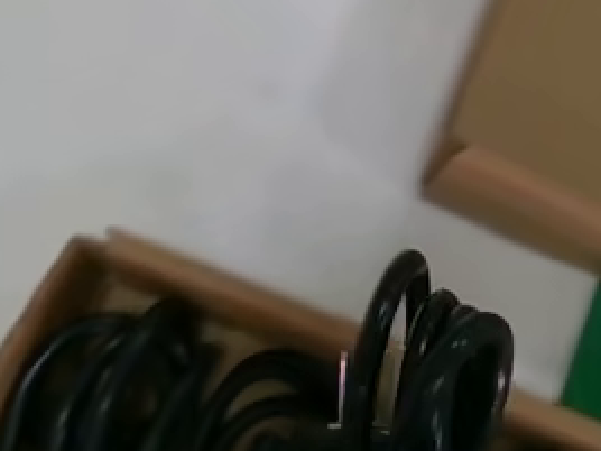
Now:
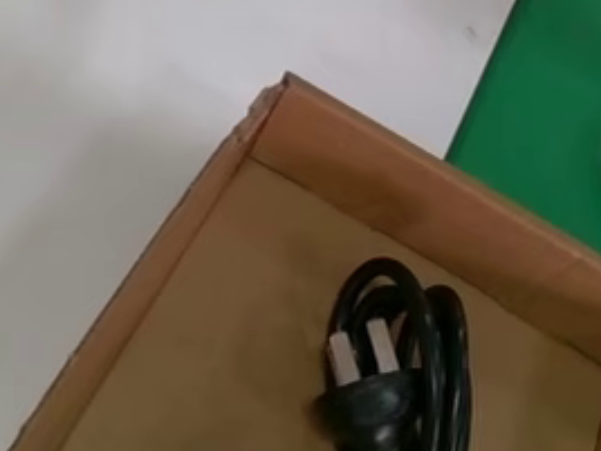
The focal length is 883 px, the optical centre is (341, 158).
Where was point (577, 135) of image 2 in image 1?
out of view
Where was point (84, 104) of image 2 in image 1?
out of view
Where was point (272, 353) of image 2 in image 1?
out of view
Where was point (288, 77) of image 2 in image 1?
out of view
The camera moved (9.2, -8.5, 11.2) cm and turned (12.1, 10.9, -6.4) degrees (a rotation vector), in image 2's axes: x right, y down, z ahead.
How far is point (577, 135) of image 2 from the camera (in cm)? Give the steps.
Same point in image 1: out of view, so can't triangulate
Depth by eye ≈ 41.0 cm
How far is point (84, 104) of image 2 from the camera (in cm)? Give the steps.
Same point in image 1: out of view, so can't triangulate
Depth by eye ≈ 33.0 cm
